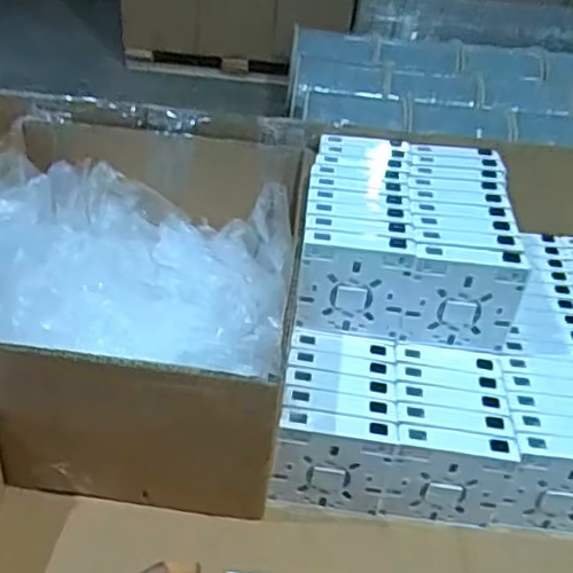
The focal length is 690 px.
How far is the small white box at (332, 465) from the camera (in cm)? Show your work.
Edges: (273, 462), (388, 482)
Real size ≈ 8.8 cm
Apparent size = √((388 − 273)² + (482 − 462)²) = 117 px
Depth = focal length × real size / apparent size = 690 × 8.8 / 117 = 51.9 cm
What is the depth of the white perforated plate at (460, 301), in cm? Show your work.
Edges: (412, 279), (528, 279)
Real size ≈ 9.3 cm
Apparent size = 528 − 412 = 116 px
Depth = focal length × real size / apparent size = 690 × 9.3 / 116 = 55.3 cm
